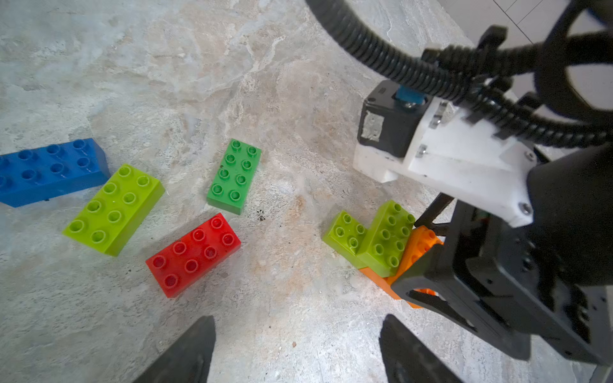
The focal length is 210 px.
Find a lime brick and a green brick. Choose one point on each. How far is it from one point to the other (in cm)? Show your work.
Lime brick: at (384, 244), depth ~ 19.2 cm
Green brick: at (111, 217), depth ~ 16.0 cm
Difference across the image ~ 21.8 cm
Depth difference = 19.2 - 16.0 = 3.2 cm
Total distance = sqrt(difference across the image**2 + depth difference**2) = sqrt(21.8**2 + 3.2**2) = 22.0 cm
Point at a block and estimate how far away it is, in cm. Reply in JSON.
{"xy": [43, 173], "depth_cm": 15.9}
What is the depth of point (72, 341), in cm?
14.5
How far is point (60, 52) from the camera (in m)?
0.215
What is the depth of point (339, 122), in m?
0.280
